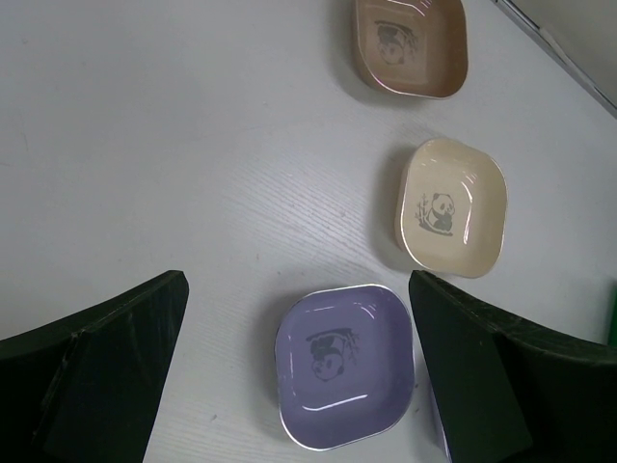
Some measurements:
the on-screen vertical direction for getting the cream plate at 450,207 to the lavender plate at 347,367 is down
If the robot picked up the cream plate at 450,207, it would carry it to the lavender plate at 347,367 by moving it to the left in the frame.
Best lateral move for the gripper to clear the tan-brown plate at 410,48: left.
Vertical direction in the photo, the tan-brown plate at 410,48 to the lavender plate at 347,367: down.
